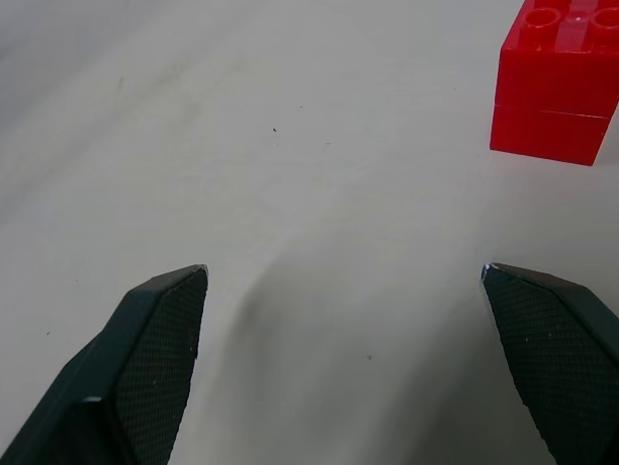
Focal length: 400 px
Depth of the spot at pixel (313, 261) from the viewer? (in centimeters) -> The camera is 11.3 centimeters from the spot at pixel (313, 261).
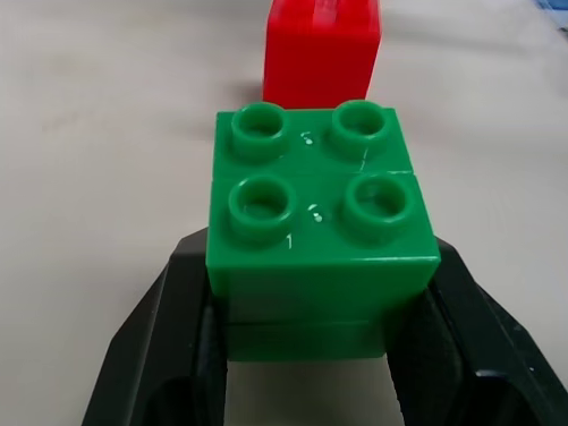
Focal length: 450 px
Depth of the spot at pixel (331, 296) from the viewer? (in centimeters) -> The camera is 7.2 centimeters from the spot at pixel (331, 296).
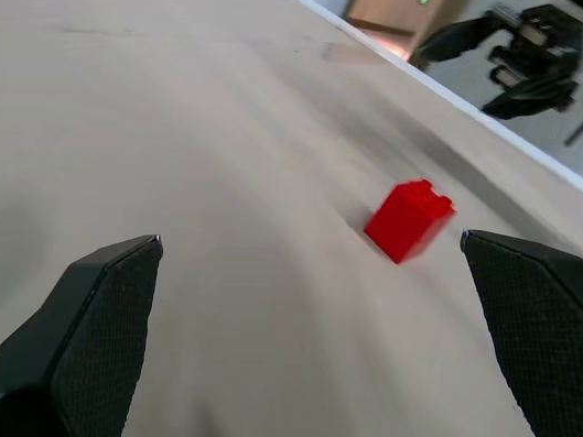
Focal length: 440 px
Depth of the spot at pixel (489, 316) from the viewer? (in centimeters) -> The camera is 9.2 centimeters from the spot at pixel (489, 316).
